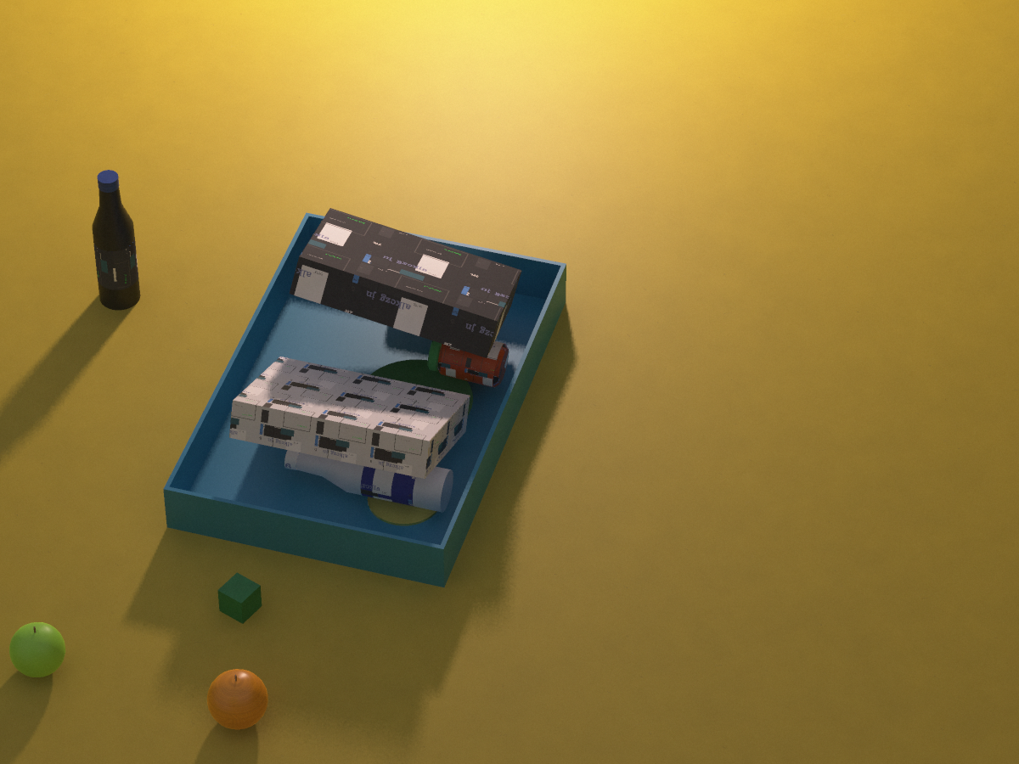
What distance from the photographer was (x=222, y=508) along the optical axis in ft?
16.049

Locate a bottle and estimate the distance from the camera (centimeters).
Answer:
(379, 481), 493.9 centimeters

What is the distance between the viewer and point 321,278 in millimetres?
5027

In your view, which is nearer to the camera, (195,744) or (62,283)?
(195,744)

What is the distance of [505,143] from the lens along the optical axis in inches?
218.47

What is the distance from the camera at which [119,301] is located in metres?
5.261

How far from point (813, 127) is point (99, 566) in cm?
139.1

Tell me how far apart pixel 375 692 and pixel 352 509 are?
33.6 cm

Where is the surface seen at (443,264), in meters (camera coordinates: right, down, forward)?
(-0.094, -0.168, 5.129)

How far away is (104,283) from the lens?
5243mm

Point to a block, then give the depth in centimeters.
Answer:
(239,598), 479.9 centimeters

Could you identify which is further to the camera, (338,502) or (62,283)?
(62,283)

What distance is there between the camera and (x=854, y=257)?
535.5cm

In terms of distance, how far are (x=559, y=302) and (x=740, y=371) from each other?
0.285 m

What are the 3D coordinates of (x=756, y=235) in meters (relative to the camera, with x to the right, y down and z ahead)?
(0.370, -0.220, 5.392)

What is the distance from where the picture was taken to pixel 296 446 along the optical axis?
4907 millimetres

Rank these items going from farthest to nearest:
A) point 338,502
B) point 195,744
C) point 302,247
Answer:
1. point 302,247
2. point 338,502
3. point 195,744

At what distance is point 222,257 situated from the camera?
535.7 cm

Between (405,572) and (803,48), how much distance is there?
130.8 centimetres
